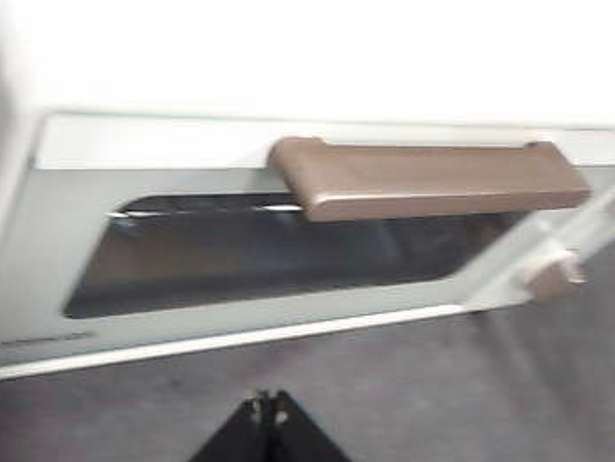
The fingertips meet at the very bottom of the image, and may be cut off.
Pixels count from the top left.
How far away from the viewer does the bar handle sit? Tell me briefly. About 26.8 cm from the camera.
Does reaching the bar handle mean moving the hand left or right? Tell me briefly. Right, no doubt.
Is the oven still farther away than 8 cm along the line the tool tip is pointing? Yes
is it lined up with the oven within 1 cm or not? No
